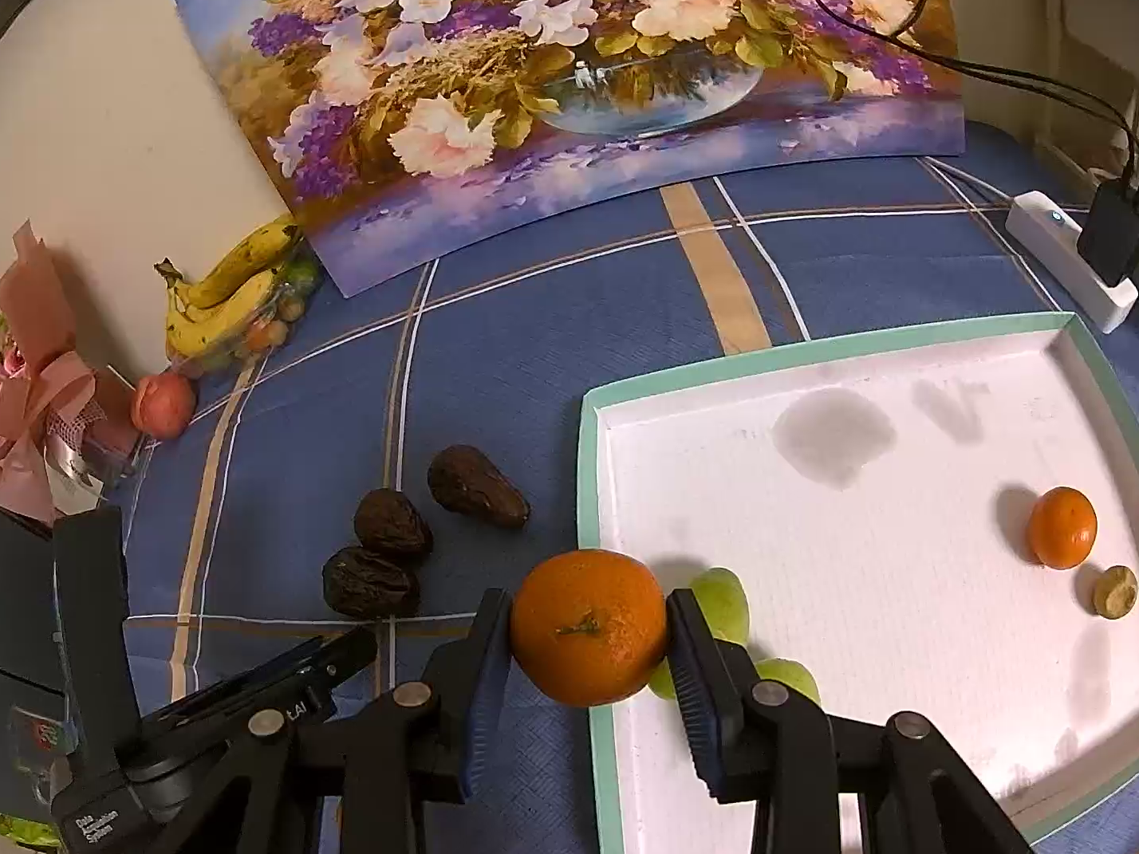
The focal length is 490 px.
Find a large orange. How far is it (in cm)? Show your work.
Location: (588, 614)
Edges: (510, 627), (665, 627)
Apparent size = 665 − 510 = 155 px
Real size ≈ 3.6 cm
Depth = focal length × real size / apparent size = 490 × 3.6 / 155 = 11.4 cm
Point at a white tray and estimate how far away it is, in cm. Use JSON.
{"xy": [867, 478], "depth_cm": 19.4}
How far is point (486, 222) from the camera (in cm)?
35.2
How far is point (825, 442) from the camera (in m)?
0.21
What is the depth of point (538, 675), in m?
0.11
